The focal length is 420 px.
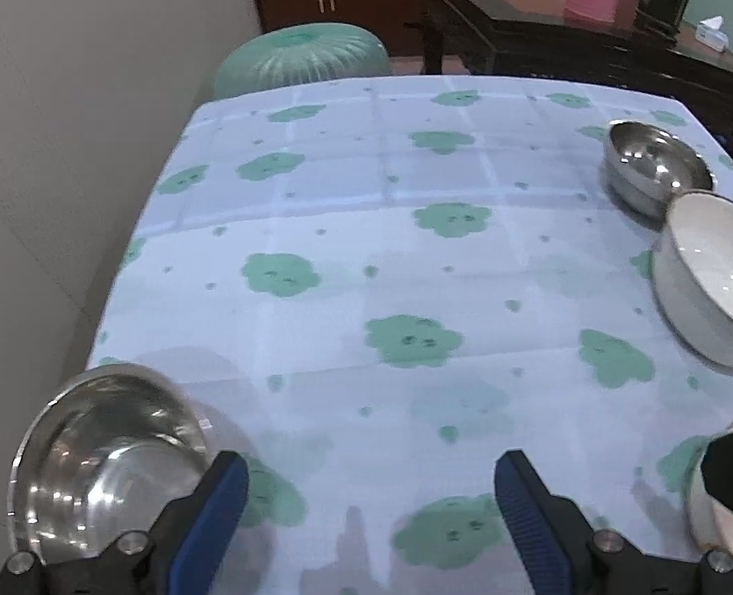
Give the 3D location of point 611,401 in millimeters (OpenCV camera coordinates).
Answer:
(171, 68, 251)

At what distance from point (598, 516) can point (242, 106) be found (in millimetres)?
605

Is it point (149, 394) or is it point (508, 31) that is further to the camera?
point (508, 31)

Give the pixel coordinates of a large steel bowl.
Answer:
(104,462)

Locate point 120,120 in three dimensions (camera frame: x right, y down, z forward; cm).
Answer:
(-53.2, -40.6, 75.4)

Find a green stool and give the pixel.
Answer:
(301, 57)

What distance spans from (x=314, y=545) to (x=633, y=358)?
0.853ft

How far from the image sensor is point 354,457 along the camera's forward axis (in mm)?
248

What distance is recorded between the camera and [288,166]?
0.425 meters

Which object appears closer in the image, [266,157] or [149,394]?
[149,394]

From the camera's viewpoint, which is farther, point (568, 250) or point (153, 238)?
point (153, 238)

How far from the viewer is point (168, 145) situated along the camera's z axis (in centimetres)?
99.0

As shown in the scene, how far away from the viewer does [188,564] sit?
6.6cm

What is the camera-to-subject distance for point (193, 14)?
3.676 ft

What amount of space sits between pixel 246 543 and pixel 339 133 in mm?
413

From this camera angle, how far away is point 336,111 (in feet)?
1.606

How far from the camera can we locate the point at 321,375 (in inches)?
11.14

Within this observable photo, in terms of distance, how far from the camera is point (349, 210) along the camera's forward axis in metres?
0.376

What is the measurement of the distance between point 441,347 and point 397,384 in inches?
1.62
